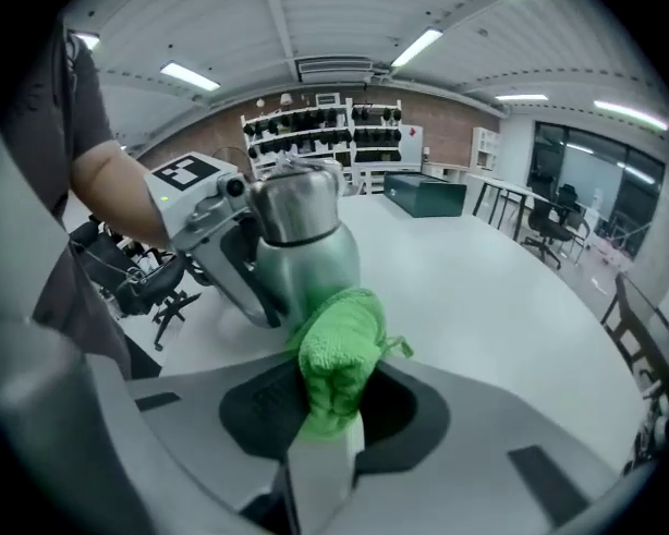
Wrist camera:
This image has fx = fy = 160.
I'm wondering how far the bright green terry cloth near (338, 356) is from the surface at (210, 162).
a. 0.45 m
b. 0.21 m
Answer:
b
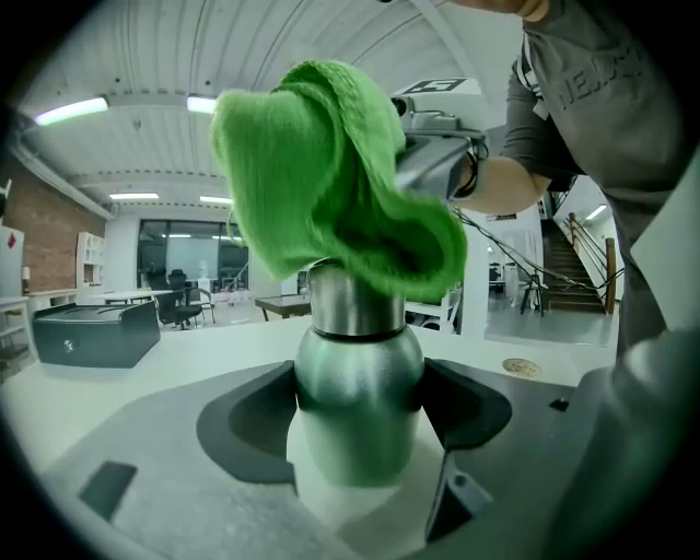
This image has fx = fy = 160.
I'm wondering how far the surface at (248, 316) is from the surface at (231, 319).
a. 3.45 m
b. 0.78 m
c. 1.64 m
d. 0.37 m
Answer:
d
